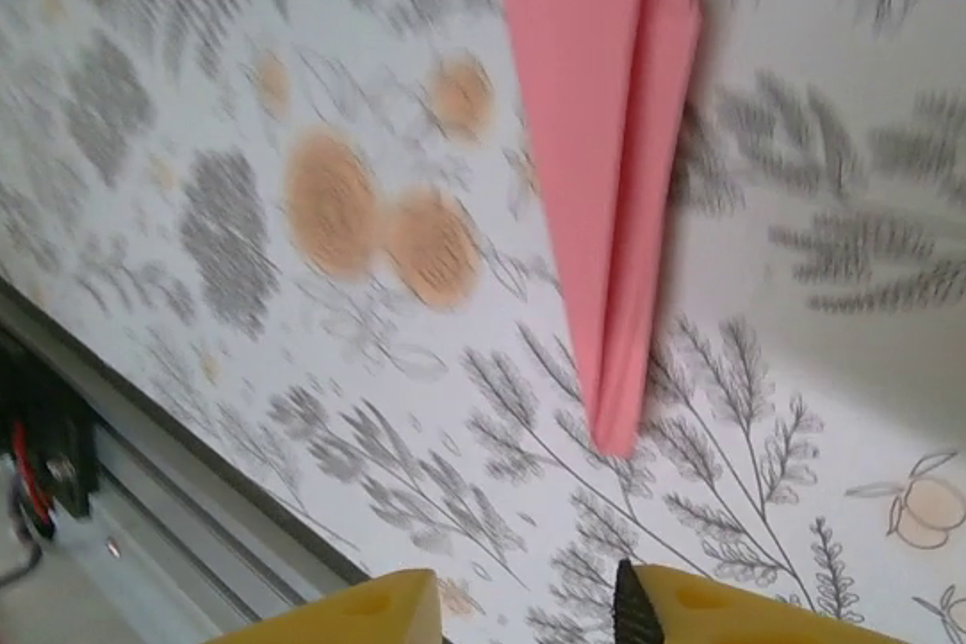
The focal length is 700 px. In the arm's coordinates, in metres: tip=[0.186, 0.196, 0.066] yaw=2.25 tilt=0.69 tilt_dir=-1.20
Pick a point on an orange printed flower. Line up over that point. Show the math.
Orange printed flower: pixel (330, 198)
Spot straight below the gripper: (716, 447)
Offset right in the picture: about -0.117 m
Offset up in the picture: about 0.047 m
Picture right, in the arm's axes = (cos(yaw), sin(yaw)) = (cos(2.25), sin(2.25)) = (-0.628, 0.778)
Picture up, in the arm's axes = (-sin(yaw), cos(yaw)) = (-0.778, -0.628)
Move = offset right * picture right + offset up * picture up = -0.117 * (-0.628, 0.778) + 0.047 * (-0.778, -0.628) = (0.037, -0.121) m
Target = tip + move = (0.186, 0.196) + (0.037, -0.121) = (0.223, 0.075) m
Length of the move = sqrt(0.037^2 + (-0.121)^2) = 0.127 m
Already lined up (within 0.02 m)? 0.127 >= 0.02, so no
